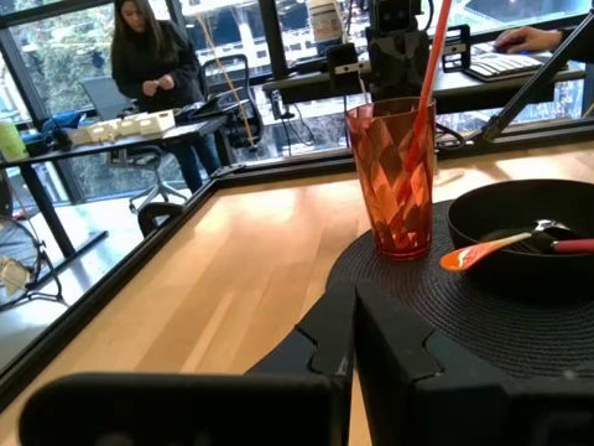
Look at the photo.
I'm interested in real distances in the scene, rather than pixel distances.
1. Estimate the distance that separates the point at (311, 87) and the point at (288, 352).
The 3D distance between the point at (311, 87) and the point at (288, 352) comes to 117.2 centimetres.
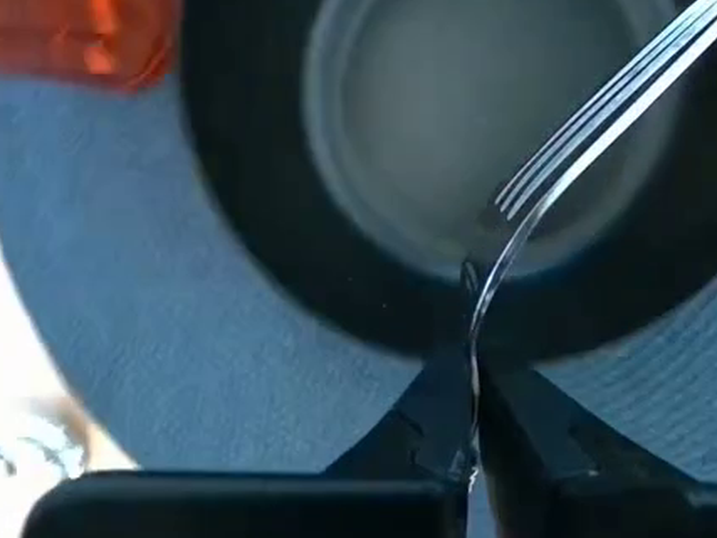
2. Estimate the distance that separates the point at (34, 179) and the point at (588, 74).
The 3D distance between the point at (34, 179) and the point at (588, 74) comes to 23.8 centimetres.
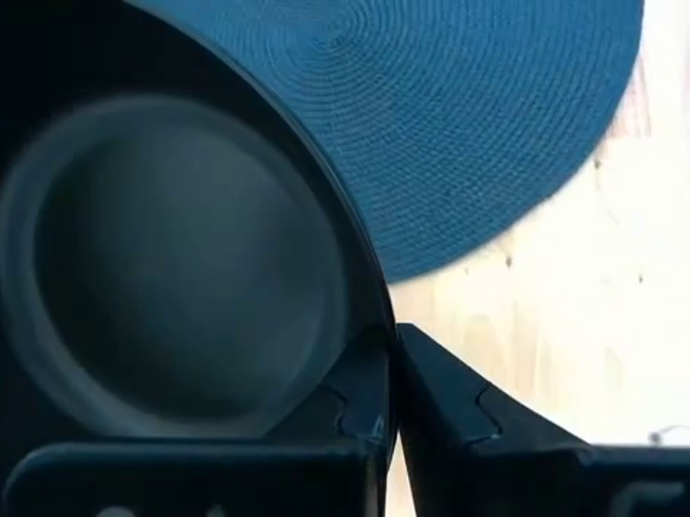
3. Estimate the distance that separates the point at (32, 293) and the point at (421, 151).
The 3D distance between the point at (32, 293) and the point at (421, 151) comes to 23.8 centimetres.
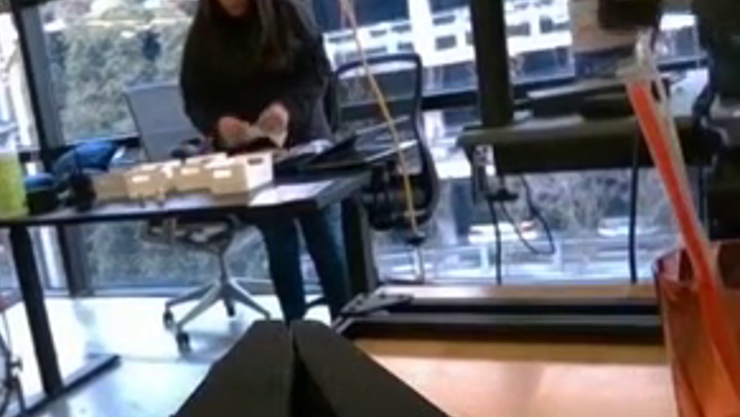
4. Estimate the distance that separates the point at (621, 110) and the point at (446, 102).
The 3D distance between the point at (621, 110) and the point at (446, 102) comes to 235.1 centimetres.
